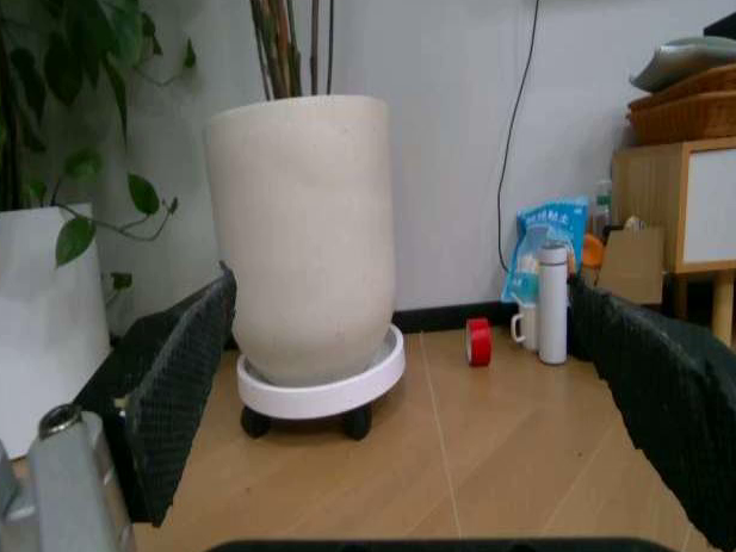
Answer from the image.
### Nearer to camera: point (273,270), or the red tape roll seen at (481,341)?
point (273,270)

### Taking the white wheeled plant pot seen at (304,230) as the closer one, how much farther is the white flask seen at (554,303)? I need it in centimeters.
25.1 cm

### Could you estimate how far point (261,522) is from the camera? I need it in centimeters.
62.3 cm

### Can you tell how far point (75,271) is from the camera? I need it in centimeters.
91.7 cm

